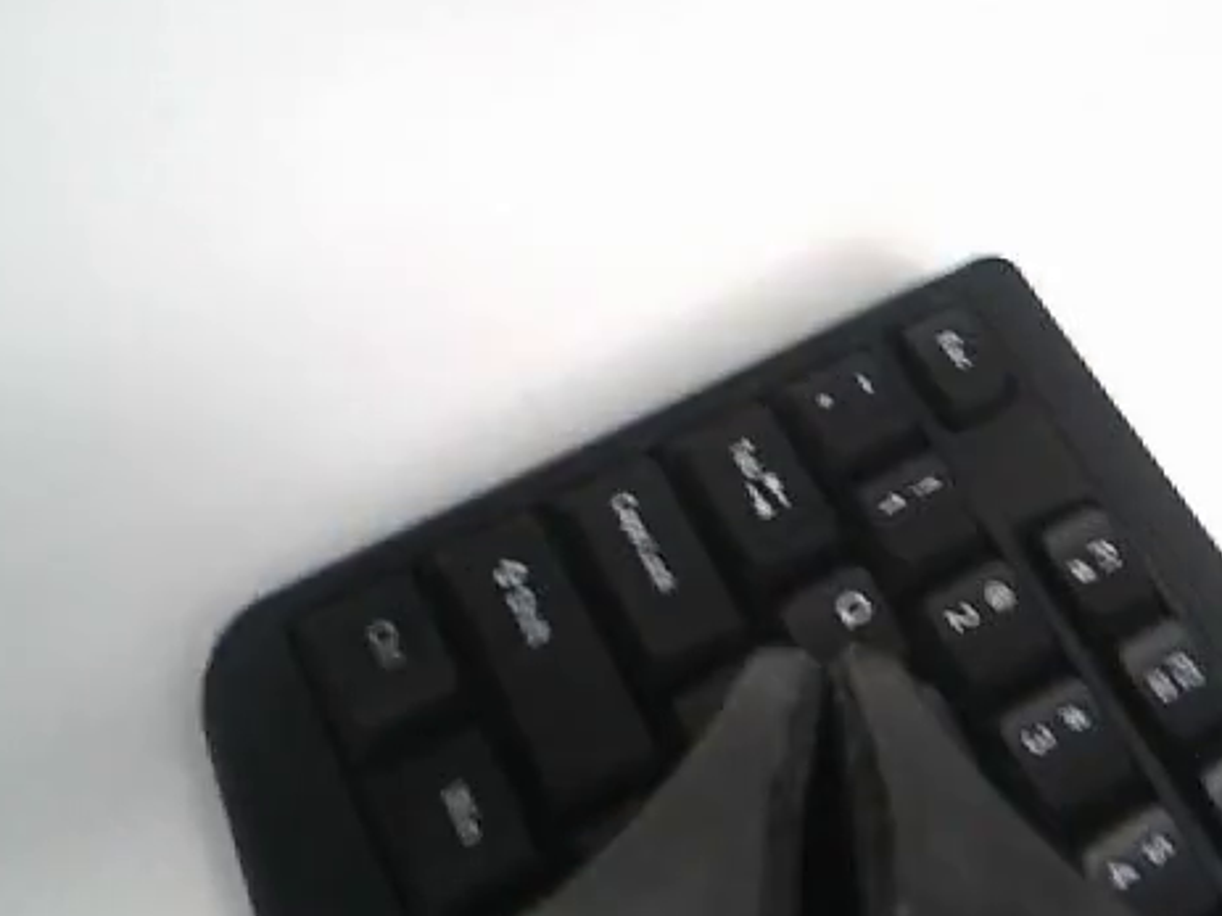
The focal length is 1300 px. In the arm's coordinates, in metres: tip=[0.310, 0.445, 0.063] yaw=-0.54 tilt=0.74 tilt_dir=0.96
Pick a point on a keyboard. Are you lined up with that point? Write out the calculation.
Keyboard: at (442, 716)
Where the gripper would land, going straight down: (767, 867)
Offset right in the image ≈ -0.045 m
Offset up in the image ≈ 0.017 m
Image right, in the arm's axes = (cos(yaw), sin(yaw)) = (cos(-0.54), sin(-0.54)) = (0.858, -0.514)
Image up, in the arm's axes = (-sin(yaw), cos(yaw)) = (0.514, 0.858)
Move = offset right · image right + offset up · image up = -0.045 · (0.858, -0.514) + 0.017 · (0.514, 0.858) = (-0.030, 0.038) m
Goal = tip + move = (0.310, 0.445) + (-0.030, 0.038) = (0.280, 0.483) m
Distance to move = √((-0.030)² + 0.038²) = 0.048 m
Lined up (within 0.02 m)? 0.048 ≥ 0.02, so no
